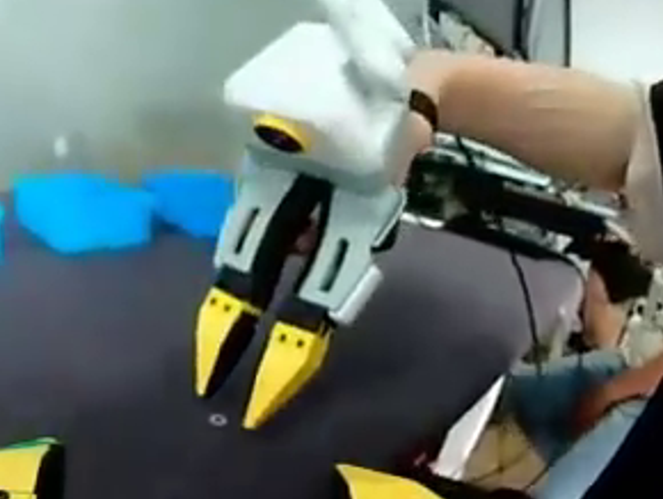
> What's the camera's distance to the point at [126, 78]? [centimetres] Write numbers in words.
seventy-six centimetres
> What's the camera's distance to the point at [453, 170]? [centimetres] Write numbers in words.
ninety-three centimetres
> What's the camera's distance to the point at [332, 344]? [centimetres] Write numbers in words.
thirty-five centimetres
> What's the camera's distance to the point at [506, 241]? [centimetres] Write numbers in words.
eighty centimetres
